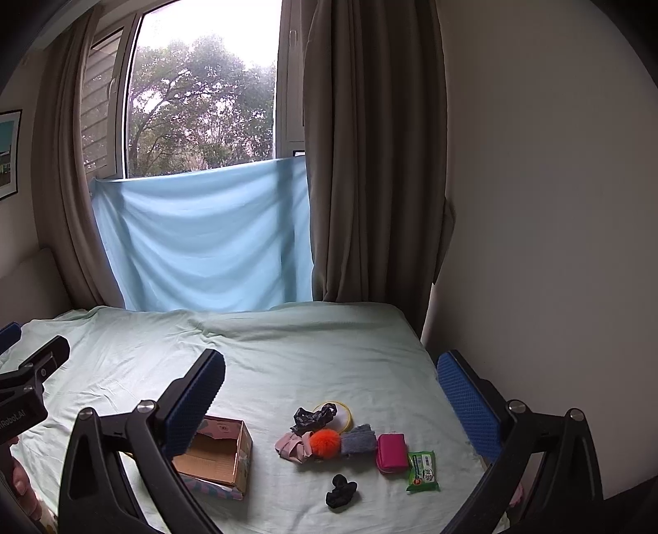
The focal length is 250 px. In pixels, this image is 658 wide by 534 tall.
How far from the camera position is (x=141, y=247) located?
99.8 cm

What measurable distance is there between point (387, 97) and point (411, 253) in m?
0.611

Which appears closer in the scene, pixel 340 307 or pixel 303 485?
pixel 303 485

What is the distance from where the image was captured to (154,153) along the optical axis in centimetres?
93.7

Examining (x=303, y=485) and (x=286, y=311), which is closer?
(x=303, y=485)

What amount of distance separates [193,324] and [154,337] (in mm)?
183

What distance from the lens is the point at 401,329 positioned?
0.869 meters

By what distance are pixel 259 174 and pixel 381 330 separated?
792 millimetres

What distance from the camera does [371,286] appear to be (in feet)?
3.485

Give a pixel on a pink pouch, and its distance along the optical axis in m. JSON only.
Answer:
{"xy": [391, 454], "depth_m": 0.436}

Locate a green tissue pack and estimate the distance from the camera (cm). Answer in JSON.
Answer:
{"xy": [422, 471], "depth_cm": 39.4}

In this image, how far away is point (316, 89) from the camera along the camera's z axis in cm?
67.5

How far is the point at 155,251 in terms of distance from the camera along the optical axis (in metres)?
1.016

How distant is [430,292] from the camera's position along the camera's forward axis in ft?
3.397

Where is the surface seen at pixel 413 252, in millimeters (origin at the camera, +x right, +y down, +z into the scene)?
(339, -106, 978)

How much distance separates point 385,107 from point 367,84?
11.1 cm

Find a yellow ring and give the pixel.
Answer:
[344,415]

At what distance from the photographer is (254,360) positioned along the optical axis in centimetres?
75.7

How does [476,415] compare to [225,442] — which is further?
[225,442]

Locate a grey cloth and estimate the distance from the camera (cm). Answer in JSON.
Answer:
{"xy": [359, 440], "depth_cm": 46.5}

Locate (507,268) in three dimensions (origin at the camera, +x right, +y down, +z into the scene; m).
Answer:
(0.488, -0.029, 0.572)
